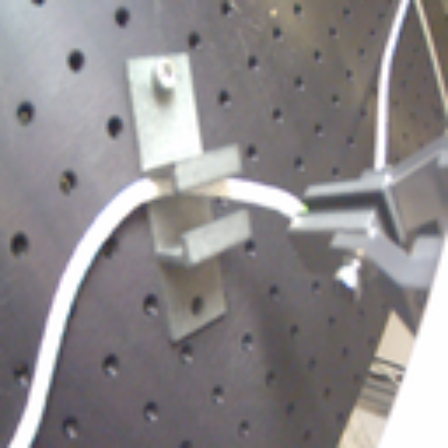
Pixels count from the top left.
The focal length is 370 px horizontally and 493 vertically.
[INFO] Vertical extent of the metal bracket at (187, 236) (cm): 2.9
